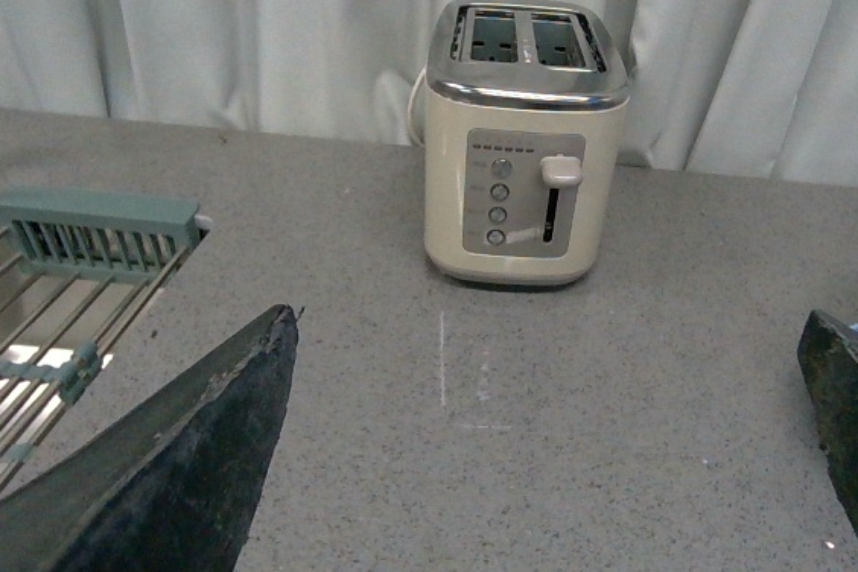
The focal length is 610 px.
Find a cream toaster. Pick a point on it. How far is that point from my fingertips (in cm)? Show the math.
Where the fingertips would meet: pixel (547, 326), depth: about 10.2 cm
Cream toaster: pixel (525, 93), depth: about 41.7 cm
Forward = object depth - fingertip depth = 41.7 - 10.2 = 31.5 cm
Right of the fingertips: about 1.7 cm
Down from the fingertips: about -10.2 cm
Straight-line distance = sqrt(forward^2 + right^2 + down^2) = sqrt(31.5^2 + 1.7^2 + (-10.2)^2) = 33.2 cm
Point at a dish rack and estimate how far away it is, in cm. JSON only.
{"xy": [96, 253], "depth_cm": 61.1}
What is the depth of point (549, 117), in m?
0.422
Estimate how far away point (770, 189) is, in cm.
70.8
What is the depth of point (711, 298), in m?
0.530
